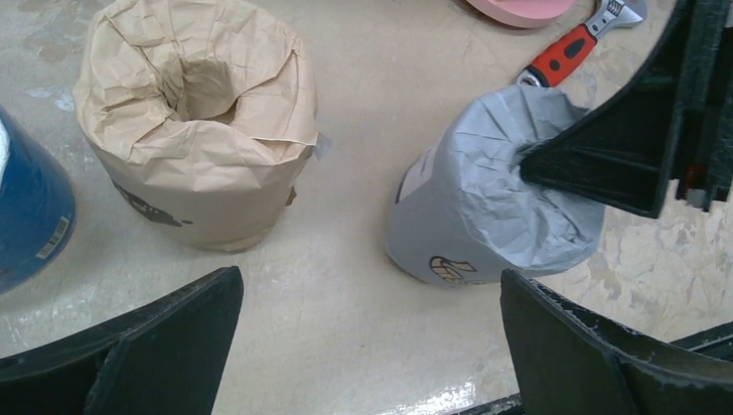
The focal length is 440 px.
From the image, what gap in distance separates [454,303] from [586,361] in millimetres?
268

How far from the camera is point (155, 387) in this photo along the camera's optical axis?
0.095 metres

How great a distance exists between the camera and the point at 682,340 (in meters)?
0.409

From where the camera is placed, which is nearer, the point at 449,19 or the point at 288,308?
the point at 288,308

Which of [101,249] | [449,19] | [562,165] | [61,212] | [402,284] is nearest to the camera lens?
[562,165]

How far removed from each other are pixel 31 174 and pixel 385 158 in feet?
0.748

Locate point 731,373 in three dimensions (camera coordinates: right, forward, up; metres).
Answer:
(0.055, 0.062, -0.025)

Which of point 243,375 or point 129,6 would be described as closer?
point 129,6

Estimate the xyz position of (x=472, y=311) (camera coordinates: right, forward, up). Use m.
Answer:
(0.087, 0.349, -0.084)

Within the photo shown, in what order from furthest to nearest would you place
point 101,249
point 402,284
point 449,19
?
point 449,19 → point 402,284 → point 101,249

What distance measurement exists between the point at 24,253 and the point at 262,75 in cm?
15.8

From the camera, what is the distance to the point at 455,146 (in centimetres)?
23.1

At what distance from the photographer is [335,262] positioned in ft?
1.065

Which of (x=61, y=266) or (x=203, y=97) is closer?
(x=203, y=97)

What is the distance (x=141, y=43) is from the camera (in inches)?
7.74

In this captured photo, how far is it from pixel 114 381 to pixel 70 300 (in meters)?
0.232

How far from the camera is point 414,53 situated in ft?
1.290

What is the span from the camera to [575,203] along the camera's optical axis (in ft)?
0.775

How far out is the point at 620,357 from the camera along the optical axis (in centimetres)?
7.3

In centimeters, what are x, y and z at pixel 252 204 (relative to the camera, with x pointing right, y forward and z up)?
(-5.7, 22.3, 0.1)

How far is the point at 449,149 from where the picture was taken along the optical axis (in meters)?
0.232

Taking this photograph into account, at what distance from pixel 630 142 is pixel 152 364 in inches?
8.53

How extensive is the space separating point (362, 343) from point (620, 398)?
0.847 ft
